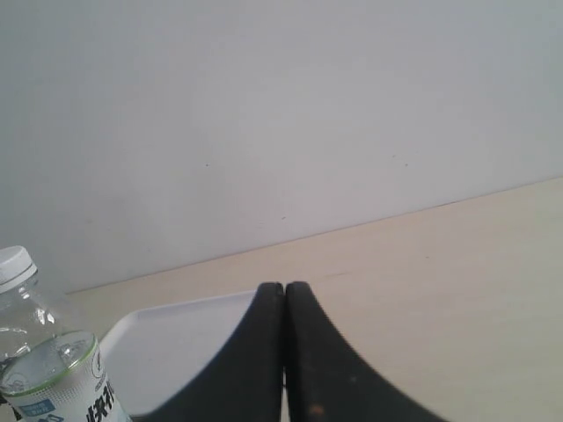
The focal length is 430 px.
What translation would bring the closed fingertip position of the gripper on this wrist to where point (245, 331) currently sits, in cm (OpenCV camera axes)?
(-0.9, -0.6, -3.1)

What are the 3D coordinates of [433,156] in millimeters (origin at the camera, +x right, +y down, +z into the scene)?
(223, -56, 636)

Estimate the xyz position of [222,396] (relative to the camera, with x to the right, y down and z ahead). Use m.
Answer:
(-0.009, 0.031, 0.067)

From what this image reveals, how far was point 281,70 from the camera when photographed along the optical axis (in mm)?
597

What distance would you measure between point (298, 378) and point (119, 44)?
0.612 metres

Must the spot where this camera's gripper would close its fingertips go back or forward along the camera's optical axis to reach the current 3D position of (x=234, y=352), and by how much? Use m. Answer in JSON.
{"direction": "back", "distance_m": 0.039}

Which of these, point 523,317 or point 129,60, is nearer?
point 523,317

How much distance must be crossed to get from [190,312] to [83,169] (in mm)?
284

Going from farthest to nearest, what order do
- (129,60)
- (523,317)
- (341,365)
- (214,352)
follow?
(129,60)
(214,352)
(523,317)
(341,365)

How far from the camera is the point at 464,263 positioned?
1.687ft

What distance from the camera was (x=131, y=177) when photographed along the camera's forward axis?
679 millimetres

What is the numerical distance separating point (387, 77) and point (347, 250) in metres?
0.246

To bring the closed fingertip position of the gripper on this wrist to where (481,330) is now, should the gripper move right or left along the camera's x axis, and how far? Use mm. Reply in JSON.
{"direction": "right", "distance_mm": 188}

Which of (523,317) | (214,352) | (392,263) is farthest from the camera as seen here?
(392,263)

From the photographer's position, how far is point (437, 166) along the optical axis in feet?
2.108

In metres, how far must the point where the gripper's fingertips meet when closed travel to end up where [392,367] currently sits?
0.326

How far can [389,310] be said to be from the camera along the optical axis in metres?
0.476

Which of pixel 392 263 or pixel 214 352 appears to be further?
pixel 392 263

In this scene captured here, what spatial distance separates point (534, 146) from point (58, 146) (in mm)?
699

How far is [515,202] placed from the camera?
60.3 cm

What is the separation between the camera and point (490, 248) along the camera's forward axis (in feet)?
1.725

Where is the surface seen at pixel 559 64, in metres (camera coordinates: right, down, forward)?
(0.365, -0.170, 0.573)

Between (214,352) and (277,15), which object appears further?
(277,15)

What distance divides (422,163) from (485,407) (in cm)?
37.2

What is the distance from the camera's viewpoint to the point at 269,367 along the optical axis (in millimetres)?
76

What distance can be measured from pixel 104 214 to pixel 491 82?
0.612 meters

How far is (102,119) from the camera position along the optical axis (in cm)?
64.2
